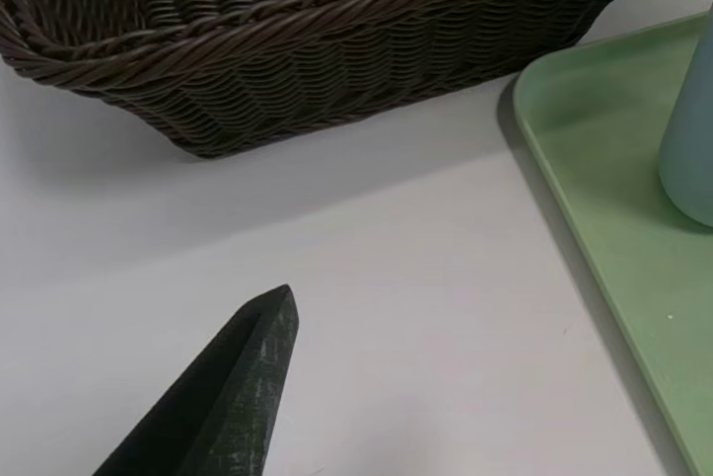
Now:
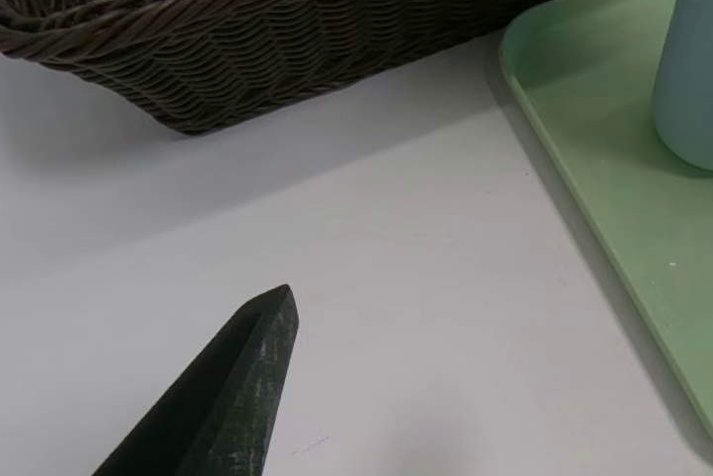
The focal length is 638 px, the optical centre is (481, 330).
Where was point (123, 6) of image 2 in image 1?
[156, 40]
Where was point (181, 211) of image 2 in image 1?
[192, 233]
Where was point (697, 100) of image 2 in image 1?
[704, 162]
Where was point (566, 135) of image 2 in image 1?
[574, 183]
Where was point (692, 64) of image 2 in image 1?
[701, 129]
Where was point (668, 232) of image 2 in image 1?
[668, 285]
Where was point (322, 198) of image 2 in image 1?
[333, 229]
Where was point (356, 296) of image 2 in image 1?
[361, 330]
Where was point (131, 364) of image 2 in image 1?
[134, 384]
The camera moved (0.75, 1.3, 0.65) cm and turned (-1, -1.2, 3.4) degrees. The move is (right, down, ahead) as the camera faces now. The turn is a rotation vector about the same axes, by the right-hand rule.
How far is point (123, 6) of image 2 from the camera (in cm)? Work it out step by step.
Same point in image 1: (156, 40)
Lens distortion: small
With the camera's turn undone = (156, 40) rotated by (1, 1.2, -3.4) degrees = (153, 49)
Shift in y = 49 - 6 = 43 px
Pixels from centre = 49 - 330 = -281 px
Depth = (focal length · move down - pixels from centre · move ahead) / shift = (638 · 1.3 - (-281) · 0.65) / 43 = (829.4 - (-182.65)) / 43 = 1012.05 / 43 = 23.5 cm
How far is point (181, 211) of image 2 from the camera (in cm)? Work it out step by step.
Same point in image 1: (192, 233)
Lens distortion: small
With the camera's turn undone = (192, 233) rotated by (1, 1.2, -3.4) degrees = (202, 239)
Shift in y = 239 - 211 = 28 px
Pixels from centre = 239 - 330 = -91 px
Depth = (focal length · move down - pixels from centre · move ahead) / shift = (638 · 1.3 - (-91) · 0.65) / 28 = (829.4 - (-59.15)) / 28 = 888.55 / 28 = 31.7 cm
